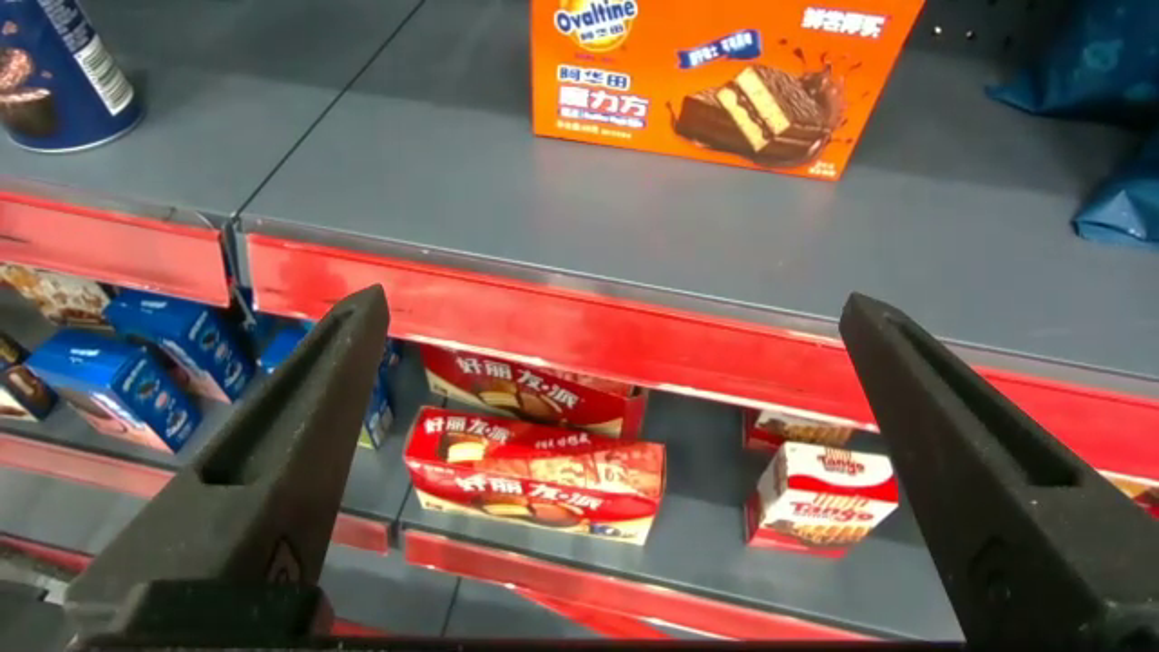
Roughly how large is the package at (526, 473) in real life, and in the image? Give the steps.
Physical span: about 24.0 cm
Edge pixels: (404, 453), (660, 495)
Span in the image = sqrt((660 - 404)^2 + (495 - 453)^2) = 259 px
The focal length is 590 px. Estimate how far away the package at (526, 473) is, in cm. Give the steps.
Depth = focal length * physical span / span in the image = 590 * 24.0 / 259 = 54.7 cm
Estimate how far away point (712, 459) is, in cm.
66.3
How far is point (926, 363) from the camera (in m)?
0.099
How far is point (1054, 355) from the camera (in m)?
0.261
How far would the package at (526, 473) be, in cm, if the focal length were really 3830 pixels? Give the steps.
Depth = focal length * physical span / span in the image = 3830 * 24.0 / 259 = 354.9 cm
